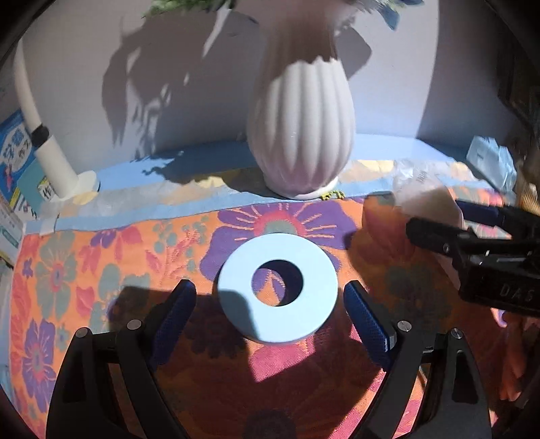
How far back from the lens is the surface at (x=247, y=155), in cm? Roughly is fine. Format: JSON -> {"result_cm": 24}
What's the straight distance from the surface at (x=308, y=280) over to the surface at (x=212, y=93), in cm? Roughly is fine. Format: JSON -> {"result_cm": 25}
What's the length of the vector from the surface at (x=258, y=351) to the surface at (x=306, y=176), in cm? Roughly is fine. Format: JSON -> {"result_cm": 13}
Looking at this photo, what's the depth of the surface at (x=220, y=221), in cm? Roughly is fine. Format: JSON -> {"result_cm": 17}
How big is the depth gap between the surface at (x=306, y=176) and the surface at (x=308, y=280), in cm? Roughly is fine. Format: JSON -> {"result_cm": 5}
